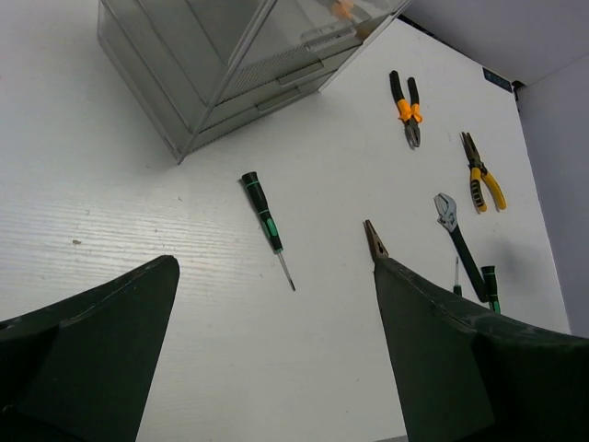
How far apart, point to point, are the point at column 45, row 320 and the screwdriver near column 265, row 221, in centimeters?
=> Around 34.0 cm.
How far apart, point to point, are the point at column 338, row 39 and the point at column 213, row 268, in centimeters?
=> Around 26.2 cm.
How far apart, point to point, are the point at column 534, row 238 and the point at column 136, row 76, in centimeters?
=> Around 76.2 cm.
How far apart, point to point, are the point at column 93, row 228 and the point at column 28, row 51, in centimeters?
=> Around 18.8 cm.
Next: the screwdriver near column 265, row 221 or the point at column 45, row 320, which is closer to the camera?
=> That would be the point at column 45, row 320.
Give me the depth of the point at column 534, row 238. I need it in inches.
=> Somewhere near 28.3 in.
